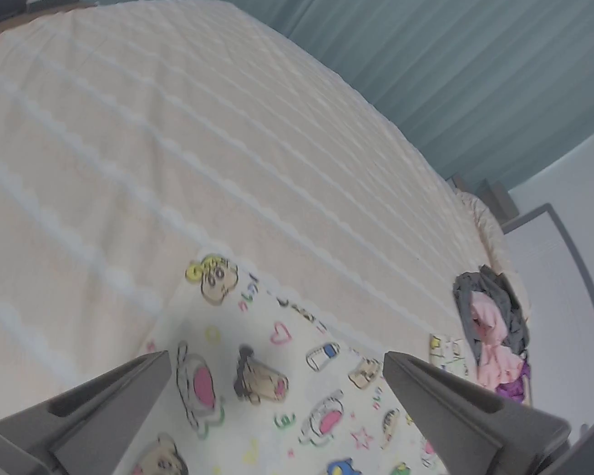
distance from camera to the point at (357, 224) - 0.39 metres
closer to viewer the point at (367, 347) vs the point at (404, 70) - The point at (367, 347)
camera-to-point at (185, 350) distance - 0.15 metres
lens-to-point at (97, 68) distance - 0.22 metres
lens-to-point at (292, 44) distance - 0.80 metres
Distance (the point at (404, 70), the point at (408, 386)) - 1.45 metres
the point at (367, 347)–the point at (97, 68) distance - 0.53 metres
